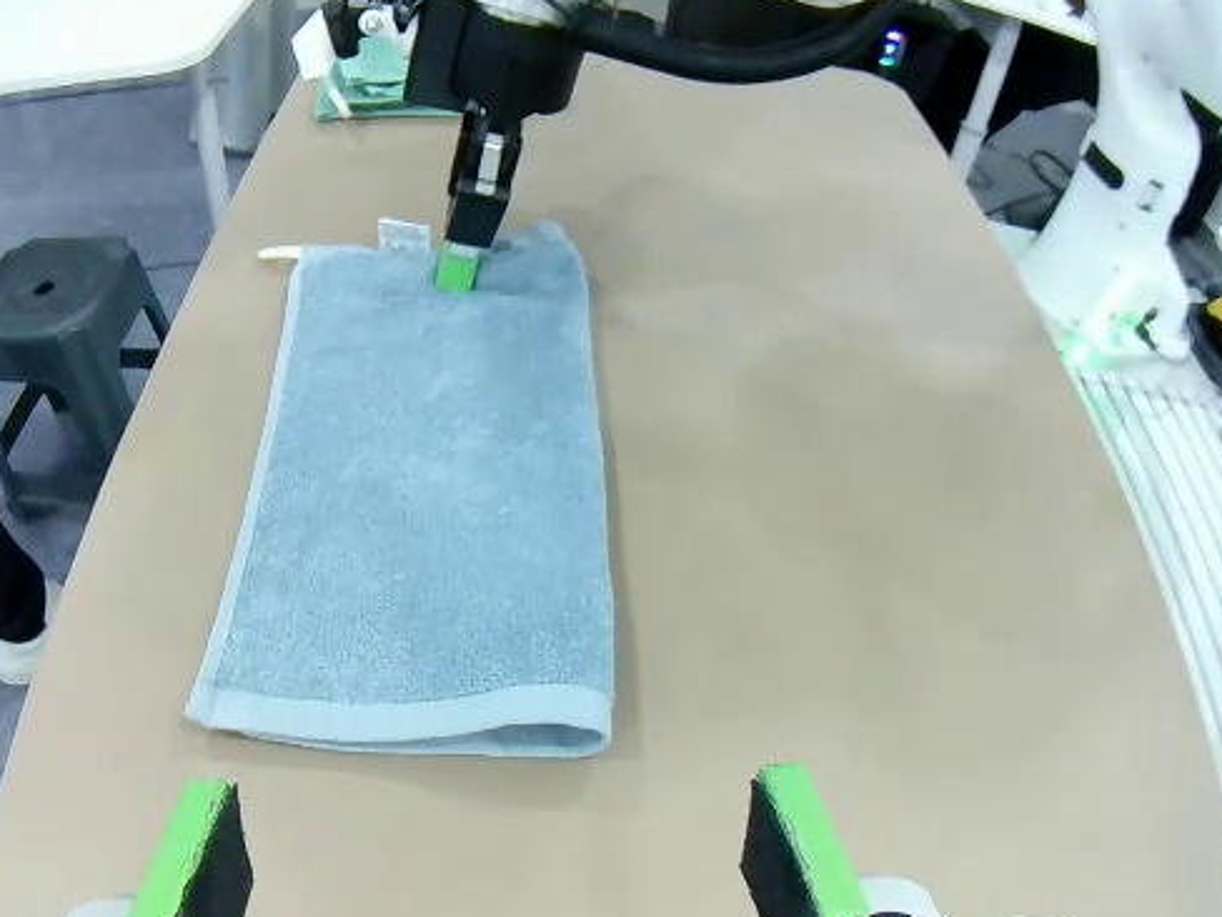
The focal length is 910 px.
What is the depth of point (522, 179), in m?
0.633
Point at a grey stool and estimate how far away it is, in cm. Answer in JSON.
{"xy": [43, 329], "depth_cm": 120.9}
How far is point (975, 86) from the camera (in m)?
1.702
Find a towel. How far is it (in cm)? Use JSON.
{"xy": [416, 605], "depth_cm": 41.1}
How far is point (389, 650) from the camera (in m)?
0.397
